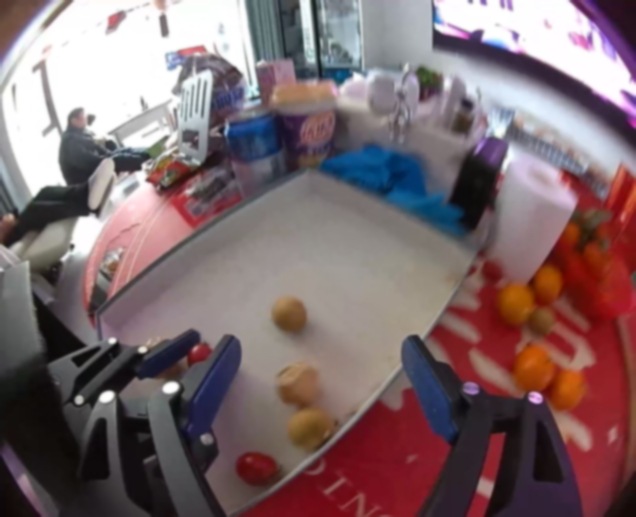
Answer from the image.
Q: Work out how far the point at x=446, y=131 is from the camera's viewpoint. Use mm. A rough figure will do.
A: 192 mm, roughly.
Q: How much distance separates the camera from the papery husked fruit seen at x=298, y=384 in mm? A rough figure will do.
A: About 130 mm.
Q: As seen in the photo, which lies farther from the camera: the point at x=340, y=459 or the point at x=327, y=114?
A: The point at x=327, y=114 is deeper.
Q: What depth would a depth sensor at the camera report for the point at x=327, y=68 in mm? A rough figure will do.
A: Around 1577 mm.
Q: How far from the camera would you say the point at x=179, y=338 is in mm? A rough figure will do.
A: 147 mm from the camera.
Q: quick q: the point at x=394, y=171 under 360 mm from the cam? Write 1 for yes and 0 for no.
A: 1
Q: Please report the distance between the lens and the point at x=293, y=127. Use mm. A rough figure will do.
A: Approximately 237 mm.
